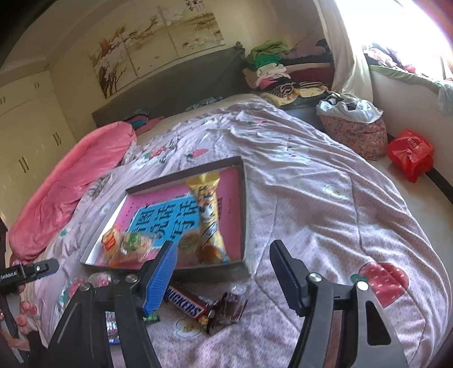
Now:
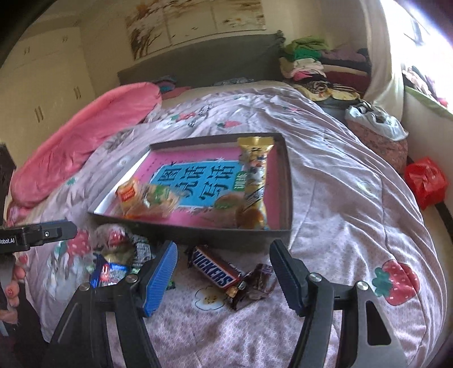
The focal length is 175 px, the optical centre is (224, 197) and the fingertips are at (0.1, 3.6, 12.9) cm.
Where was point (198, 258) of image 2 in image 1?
[171, 294]
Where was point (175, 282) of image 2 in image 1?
[160, 316]
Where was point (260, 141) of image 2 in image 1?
[207, 177]
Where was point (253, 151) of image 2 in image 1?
[200, 190]
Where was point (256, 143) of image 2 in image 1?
[203, 181]
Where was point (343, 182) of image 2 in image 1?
[305, 193]
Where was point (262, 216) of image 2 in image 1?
[218, 250]
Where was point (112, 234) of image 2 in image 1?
[101, 281]
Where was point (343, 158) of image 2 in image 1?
[306, 165]
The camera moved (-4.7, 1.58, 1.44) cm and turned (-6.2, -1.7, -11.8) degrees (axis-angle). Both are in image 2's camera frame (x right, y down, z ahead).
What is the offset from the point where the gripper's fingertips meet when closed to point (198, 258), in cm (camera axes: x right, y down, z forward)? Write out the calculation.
In image 1: (171, 294)
Lens distortion: too large to triangulate
Depth by eye ≈ 16.5 cm
Right of the camera ≈ -2.6 cm
Down from the camera ≈ 6.0 cm
Offset = (right, down, depth) − fingertips = (-2.6, 6.0, 16.5) − (0.1, 3.6, 12.9) = (-2.7, 2.4, 3.6) cm
Is that point where the fingertips would close? no
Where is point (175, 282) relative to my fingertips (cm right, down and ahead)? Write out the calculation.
In image 1: (160, 316)
Lens distortion: too large to triangulate
Depth by eye ≈ 16.4 cm
Right of the camera ≈ -5.1 cm
Down from the camera ≈ 9.0 cm
Offset = (right, down, depth) − fingertips = (-5.1, 9.0, 16.4) − (0.1, 3.6, 12.9) = (-5.2, 5.4, 3.5) cm
Is that point where the fingertips would close? no
